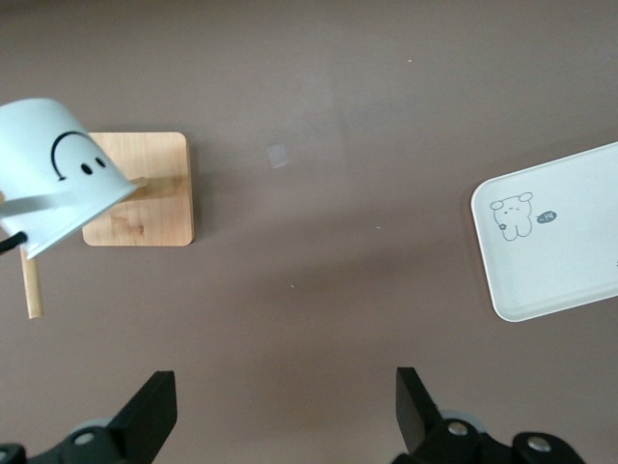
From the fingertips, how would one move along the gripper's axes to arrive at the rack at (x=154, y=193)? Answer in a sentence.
The TCP reaches the rack at (x=154, y=193) after a tool-frame translation of 211 millimetres to the left, 90 millimetres up and 368 millimetres forward.
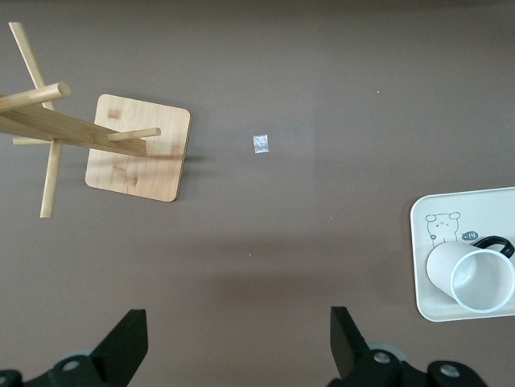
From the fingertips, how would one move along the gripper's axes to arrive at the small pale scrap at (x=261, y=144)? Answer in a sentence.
The TCP reaches the small pale scrap at (x=261, y=144) after a tool-frame translation of 11 millimetres to the right, 118 millimetres up and 376 millimetres forward.
